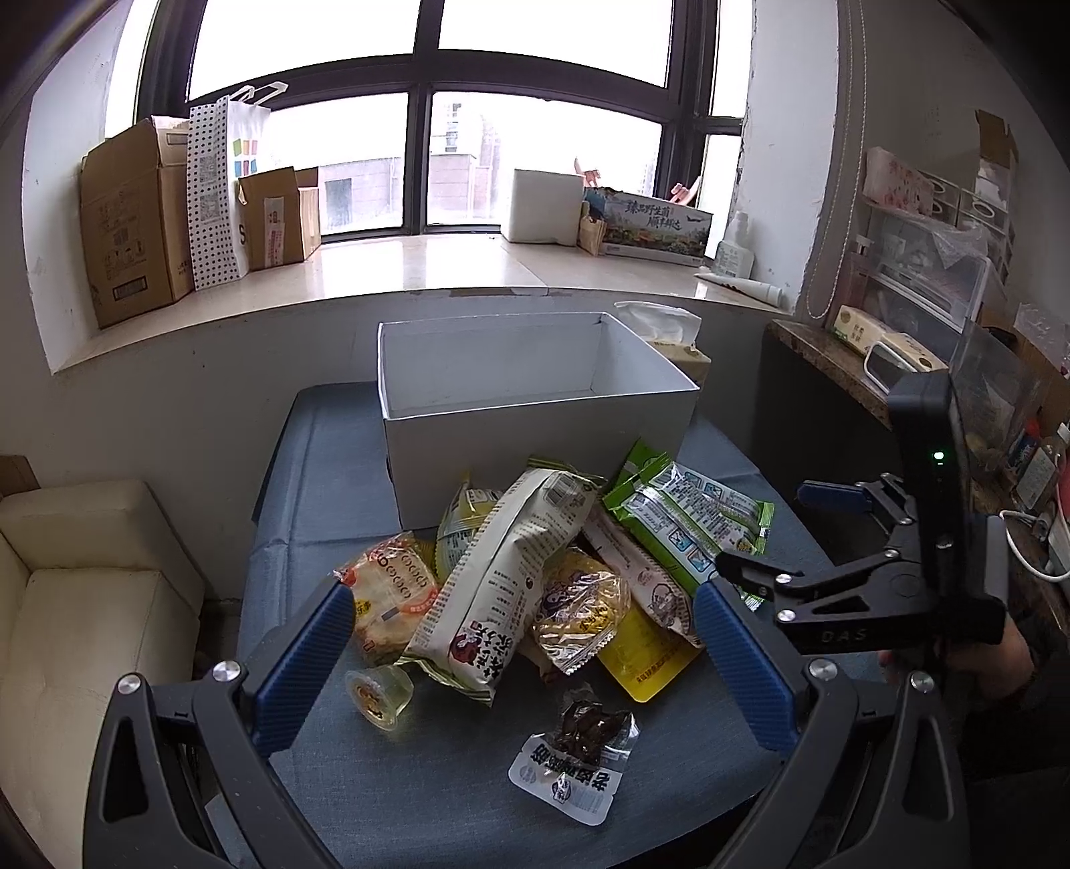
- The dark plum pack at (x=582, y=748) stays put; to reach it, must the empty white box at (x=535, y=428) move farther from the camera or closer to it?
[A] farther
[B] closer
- B
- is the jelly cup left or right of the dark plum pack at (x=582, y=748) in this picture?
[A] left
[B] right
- A
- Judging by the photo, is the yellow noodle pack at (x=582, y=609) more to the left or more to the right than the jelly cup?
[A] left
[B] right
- B
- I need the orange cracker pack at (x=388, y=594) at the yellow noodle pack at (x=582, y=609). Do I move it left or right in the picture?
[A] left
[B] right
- B
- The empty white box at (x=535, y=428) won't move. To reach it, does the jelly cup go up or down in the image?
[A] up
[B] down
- A
